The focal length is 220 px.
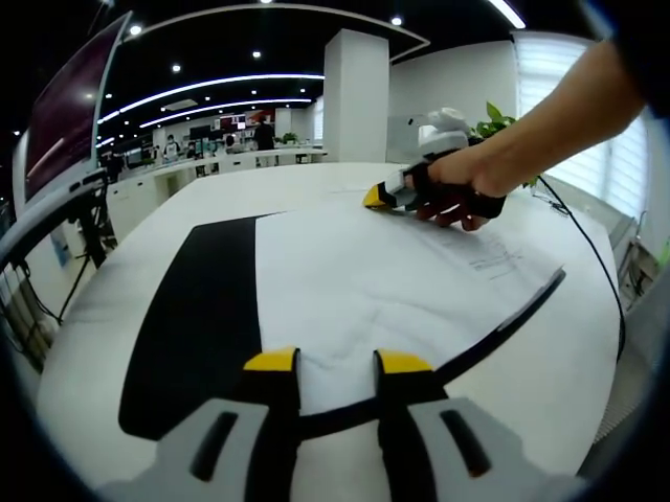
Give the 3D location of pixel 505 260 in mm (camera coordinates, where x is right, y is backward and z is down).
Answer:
(194, -201, 12)

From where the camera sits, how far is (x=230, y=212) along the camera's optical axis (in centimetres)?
35.8

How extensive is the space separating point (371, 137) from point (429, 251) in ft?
9.563

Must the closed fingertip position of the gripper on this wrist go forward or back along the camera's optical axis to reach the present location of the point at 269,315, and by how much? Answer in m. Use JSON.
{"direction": "forward", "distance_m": 0.033}

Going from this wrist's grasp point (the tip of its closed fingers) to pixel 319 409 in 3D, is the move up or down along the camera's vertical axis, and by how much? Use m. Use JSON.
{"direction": "down", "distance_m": 0.021}

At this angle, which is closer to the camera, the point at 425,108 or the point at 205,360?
the point at 205,360

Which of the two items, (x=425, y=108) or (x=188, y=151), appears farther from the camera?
(x=188, y=151)

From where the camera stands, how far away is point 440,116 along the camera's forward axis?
0.217m

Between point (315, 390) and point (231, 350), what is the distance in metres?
0.060

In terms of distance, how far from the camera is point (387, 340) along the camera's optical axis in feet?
0.420

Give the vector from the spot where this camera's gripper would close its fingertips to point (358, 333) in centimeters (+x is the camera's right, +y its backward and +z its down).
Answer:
(1.0, -1.9, -0.5)

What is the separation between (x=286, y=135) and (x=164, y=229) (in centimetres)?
556.2

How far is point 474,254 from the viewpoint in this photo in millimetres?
215

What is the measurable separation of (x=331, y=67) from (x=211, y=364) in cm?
339.8

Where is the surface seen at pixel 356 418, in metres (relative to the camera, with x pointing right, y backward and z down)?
(0.009, -0.086, 0.084)

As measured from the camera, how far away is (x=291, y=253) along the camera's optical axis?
22.6 centimetres

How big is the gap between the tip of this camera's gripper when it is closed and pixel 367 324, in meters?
0.031

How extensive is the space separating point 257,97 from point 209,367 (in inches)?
282.57

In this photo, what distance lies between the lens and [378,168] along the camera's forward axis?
879mm

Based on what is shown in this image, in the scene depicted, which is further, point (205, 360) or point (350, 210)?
point (350, 210)

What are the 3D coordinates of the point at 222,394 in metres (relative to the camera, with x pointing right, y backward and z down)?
(-0.064, -0.091, 0.080)

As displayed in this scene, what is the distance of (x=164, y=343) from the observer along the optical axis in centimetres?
11.2

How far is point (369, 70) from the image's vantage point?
216.7 cm

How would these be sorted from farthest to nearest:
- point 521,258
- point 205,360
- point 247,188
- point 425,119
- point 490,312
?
1. point 425,119
2. point 247,188
3. point 521,258
4. point 490,312
5. point 205,360

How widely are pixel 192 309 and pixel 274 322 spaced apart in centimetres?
7.6

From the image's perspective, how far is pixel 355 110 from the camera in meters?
2.407

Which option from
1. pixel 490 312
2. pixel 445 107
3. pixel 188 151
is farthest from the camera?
pixel 188 151
